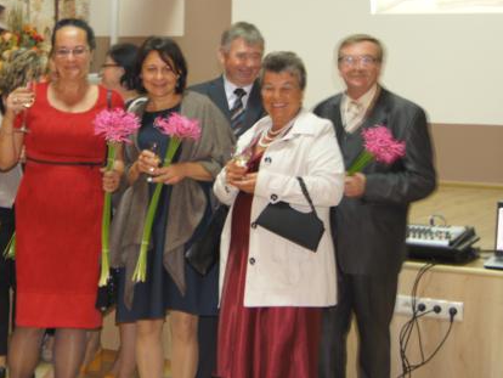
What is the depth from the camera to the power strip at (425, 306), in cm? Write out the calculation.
Edge pixels: (395, 305), (463, 313)
Real span parallel to the image plane ~ 32.3 cm
Apparent span = sqrt((463 - 395)**2 + (313 - 305)**2) = 68 px
Focal length ~ 1050 px
Distance = focal length * real span / apparent span = 1050 * 32.3 / 68 = 498.8 cm
